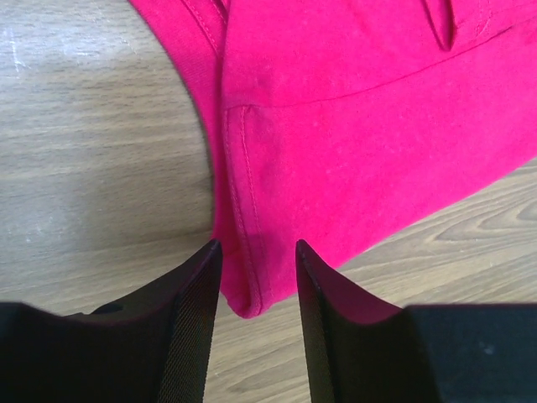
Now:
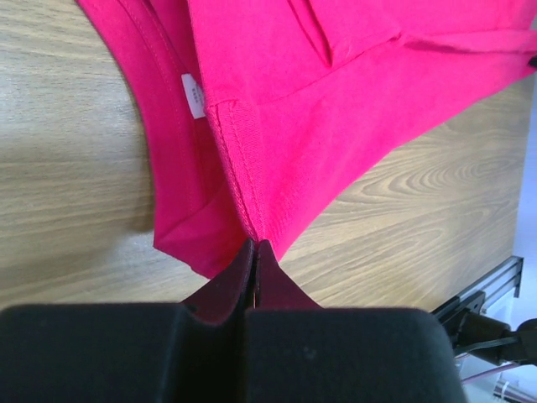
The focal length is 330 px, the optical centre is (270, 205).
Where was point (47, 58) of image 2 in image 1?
[127, 147]
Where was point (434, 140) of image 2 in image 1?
out of view
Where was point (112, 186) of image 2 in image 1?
hidden
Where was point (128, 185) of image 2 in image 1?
hidden
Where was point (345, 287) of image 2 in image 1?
hidden
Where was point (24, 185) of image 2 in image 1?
[115, 267]
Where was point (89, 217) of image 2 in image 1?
hidden
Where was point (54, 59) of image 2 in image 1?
[134, 146]
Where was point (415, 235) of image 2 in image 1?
out of view
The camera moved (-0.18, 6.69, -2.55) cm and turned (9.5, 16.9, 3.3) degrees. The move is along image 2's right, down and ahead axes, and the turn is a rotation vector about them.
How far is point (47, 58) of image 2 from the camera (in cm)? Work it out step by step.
Same point in image 1: (127, 147)
Lens distortion: small
With the camera's turn undone = (127, 147) rotated by (-9.5, -16.9, -3.3) degrees = (-9, 210)
Disparity in y = 210 - 58 = 152 px
Pixels from centre = 210 - 205 = 5 px
Depth = (focal length * move down - pixels from centre * move ahead) / disparity = (330 * 6.69 - 5 * (-2.55)) / 152 = (2207.7 - (-12.75)) / 152 = 2220.45 / 152 = 14.6 cm
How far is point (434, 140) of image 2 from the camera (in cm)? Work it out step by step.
Same point in image 1: out of view, so can't triangulate
Estimated depth: about 38.7 cm
